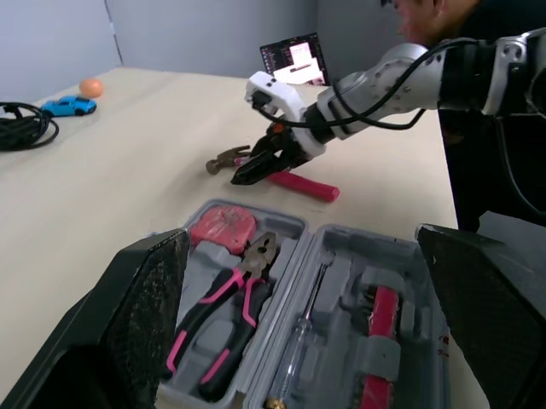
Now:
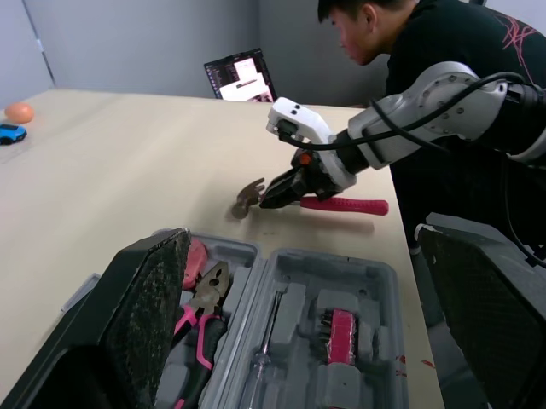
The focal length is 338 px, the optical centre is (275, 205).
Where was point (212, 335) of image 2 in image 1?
[258, 297]
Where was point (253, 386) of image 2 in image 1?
[294, 347]
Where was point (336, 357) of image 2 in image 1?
[377, 330]
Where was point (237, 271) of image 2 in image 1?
[284, 242]
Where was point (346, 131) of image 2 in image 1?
moved
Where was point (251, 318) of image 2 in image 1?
[295, 285]
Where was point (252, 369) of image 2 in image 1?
[294, 332]
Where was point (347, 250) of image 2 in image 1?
[395, 233]
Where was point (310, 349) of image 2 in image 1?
[352, 322]
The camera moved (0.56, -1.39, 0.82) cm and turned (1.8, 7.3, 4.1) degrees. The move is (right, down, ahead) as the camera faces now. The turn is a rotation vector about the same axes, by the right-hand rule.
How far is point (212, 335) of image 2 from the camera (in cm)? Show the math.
Match in image 1: (258, 297)
Lens distortion: small
Without the rotation = (258, 297) rotated by (-1.8, -7.3, -4.1) degrees = (221, 312)
Parallax in y = 312 - 335 = -23 px
Pixels from centre = 312 - 205 = 107 px
Depth = (focal length * move down - pixels from centre * move ahead) / parallax = (338 * (-1.39) - 107 * 0.82) / (-23) = (-469.82 - 87.74) / (-23) = -557.56 / (-23) = 24.2 cm
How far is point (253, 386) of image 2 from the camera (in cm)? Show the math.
Match in image 1: (294, 347)
Lens distortion: small
Without the rotation = (294, 347) rotated by (-1.8, -7.3, -4.1) degrees = (262, 359)
Parallax in y = 359 - 386 = -27 px
Pixels from centre = 359 - 205 = 154 px
Depth = (focal length * move down - pixels from centre * move ahead) / parallax = (338 * (-1.39) - 154 * 0.82) / (-27) = (-469.82 - 126.28) / (-27) = -596.1 / (-27) = 22.1 cm
